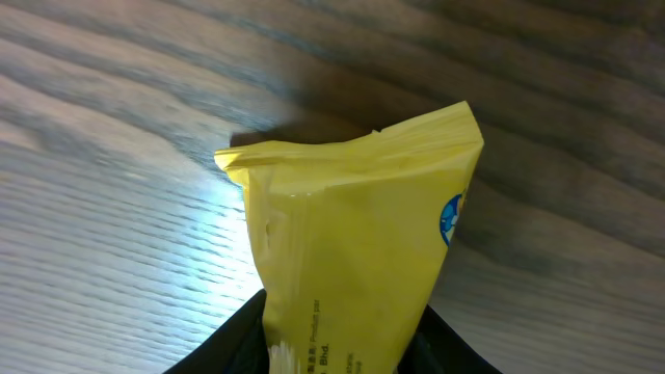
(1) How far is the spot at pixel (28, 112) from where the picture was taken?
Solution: The depth is 9.5 centimeters.
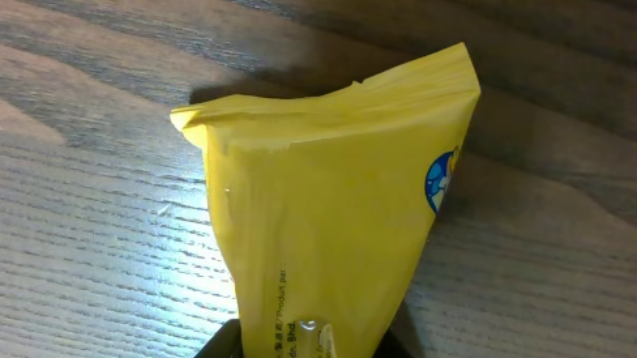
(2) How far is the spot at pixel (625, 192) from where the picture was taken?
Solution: The depth is 10.3 centimeters.
